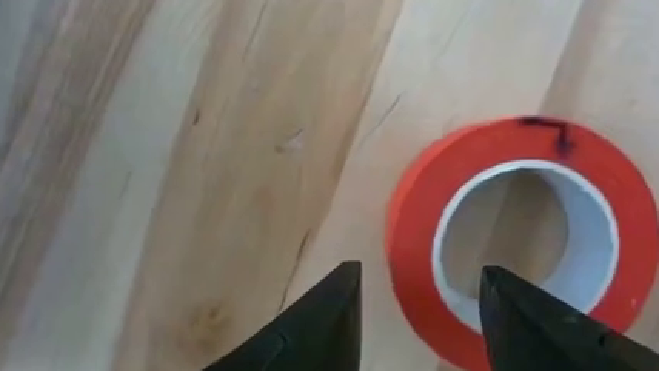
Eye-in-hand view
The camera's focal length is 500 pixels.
Compute the depth of point [217, 73] in camera coordinates. Answer in cm.
14.0
depth of point [191, 236]
Answer in cm.
14.4
Work out how far point [307, 17] is from the camera's viewpoint. Answer in cm.
13.8
At what distance from the camera does point [598, 310] appear, in cm?
10.8
I want to know how far point [217, 73] is from point [217, 25]. Answer in cm.
1.3
What distance separates point [254, 100] from the camera, in cm?
14.0
Can you tell how far point [82, 356] is from the camera, in cm?
14.7
Compute the depth of point [217, 25] in camera coordinates. Answer in cm.
13.9
